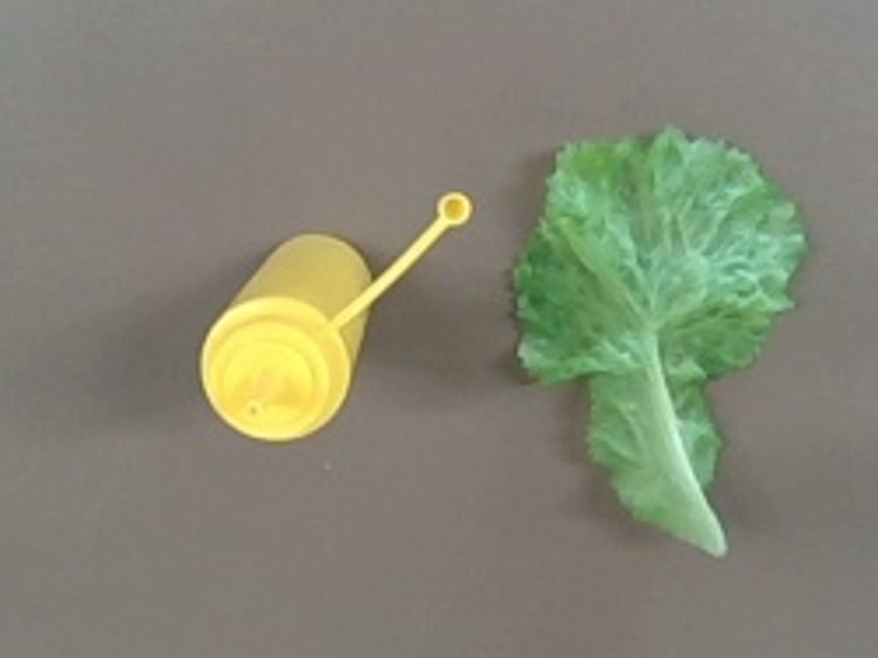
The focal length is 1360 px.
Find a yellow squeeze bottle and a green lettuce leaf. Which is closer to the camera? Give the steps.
Yellow squeeze bottle: at (285, 341), depth ~ 42.0 cm
Green lettuce leaf: at (666, 246), depth ~ 54.6 cm
Comparison: 42.0 < 54.6
Closer: yellow squeeze bottle
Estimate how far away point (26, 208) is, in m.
0.564
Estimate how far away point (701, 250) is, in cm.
54.8
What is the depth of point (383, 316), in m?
0.571
